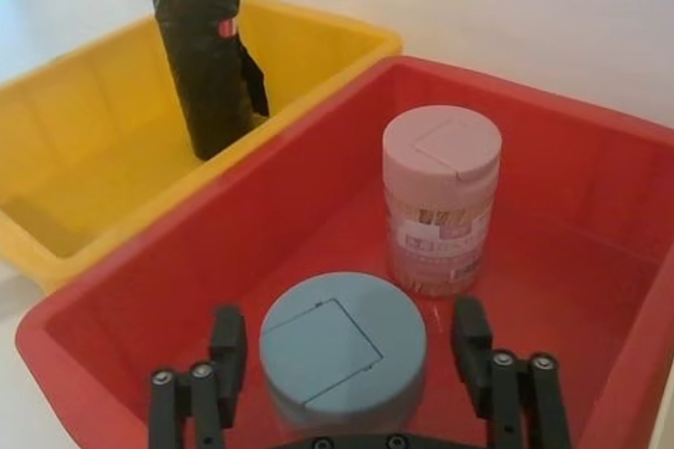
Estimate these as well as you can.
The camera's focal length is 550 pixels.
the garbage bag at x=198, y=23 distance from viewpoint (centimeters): 30.0
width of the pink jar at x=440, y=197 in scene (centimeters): 4.5
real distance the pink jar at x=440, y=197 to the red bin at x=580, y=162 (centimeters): 9.1
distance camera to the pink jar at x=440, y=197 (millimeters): 222
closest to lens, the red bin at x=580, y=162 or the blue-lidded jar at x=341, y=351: blue-lidded jar
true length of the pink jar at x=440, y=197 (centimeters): 8.9
